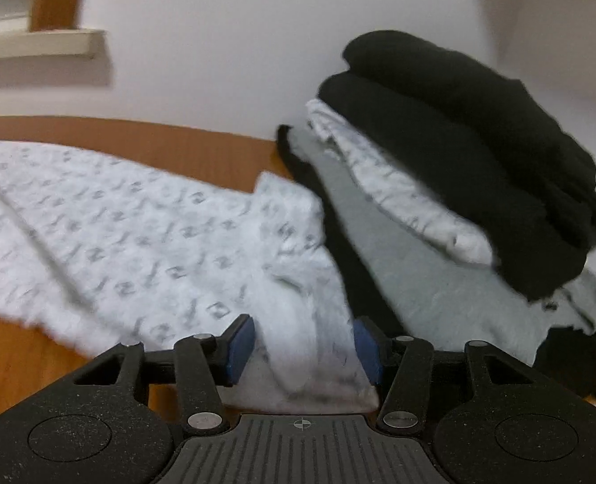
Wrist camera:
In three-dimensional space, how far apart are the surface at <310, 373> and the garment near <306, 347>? As the crow flies, the surface at <310, 373> to the garment near <306, 347> is 1.2 centimeters.
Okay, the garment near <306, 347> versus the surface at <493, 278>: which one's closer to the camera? Of the two, the garment near <306, 347> and the surface at <493, 278>, the one nearest the camera is the garment near <306, 347>.
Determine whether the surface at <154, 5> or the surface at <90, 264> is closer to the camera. Comparing the surface at <154, 5> and the surface at <90, 264>, the smaller distance from the camera belongs to the surface at <90, 264>.
